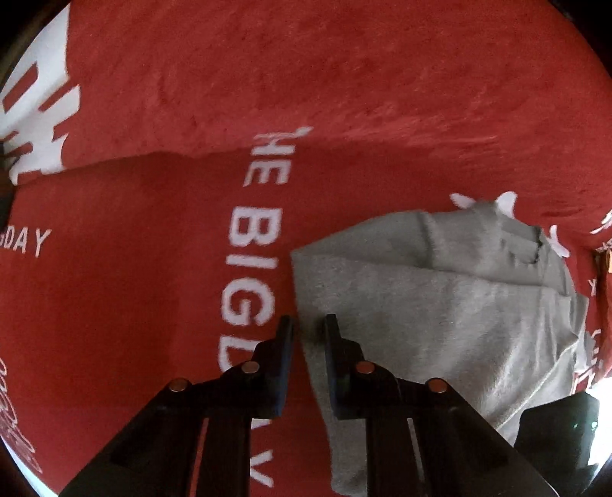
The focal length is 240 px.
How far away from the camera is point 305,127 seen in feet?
0.531

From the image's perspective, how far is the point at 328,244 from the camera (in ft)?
0.443

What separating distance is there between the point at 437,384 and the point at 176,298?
0.137m

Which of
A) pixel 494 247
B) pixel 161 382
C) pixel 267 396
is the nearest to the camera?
pixel 267 396

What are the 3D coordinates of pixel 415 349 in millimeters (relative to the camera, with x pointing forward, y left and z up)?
(121, -63, -53)

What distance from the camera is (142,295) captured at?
11.8cm

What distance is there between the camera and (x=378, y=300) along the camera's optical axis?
12.9 centimetres

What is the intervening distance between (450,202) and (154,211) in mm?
207

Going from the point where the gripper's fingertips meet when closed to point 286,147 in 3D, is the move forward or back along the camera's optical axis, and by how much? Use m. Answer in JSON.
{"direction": "forward", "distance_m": 0.026}

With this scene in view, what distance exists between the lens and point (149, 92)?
0.106 meters

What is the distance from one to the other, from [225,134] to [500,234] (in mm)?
225

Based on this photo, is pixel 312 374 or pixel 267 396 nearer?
pixel 267 396

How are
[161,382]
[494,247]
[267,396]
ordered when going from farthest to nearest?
1. [494,247]
2. [161,382]
3. [267,396]

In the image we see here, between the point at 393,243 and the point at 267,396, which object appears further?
the point at 393,243

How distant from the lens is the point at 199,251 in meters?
0.132

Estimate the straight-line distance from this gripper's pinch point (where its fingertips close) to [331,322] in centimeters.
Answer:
2.0

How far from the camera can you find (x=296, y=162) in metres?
0.152

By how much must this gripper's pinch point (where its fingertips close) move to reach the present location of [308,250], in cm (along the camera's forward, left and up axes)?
(0.4, -0.1, 4.0)

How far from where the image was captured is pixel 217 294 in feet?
0.419

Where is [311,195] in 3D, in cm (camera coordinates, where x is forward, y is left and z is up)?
(14.2, -0.3, 3.9)

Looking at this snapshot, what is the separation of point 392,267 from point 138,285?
15.5 cm

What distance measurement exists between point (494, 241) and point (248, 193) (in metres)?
0.182

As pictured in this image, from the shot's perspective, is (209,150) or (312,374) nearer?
(312,374)

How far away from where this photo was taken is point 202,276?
5.08 inches

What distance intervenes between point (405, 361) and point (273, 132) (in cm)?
17.9

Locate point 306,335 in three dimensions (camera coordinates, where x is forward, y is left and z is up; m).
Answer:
(0.124, 0.000, -0.042)

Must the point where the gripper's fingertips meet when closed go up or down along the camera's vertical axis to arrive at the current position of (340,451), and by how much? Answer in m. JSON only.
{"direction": "down", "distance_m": 0.078}
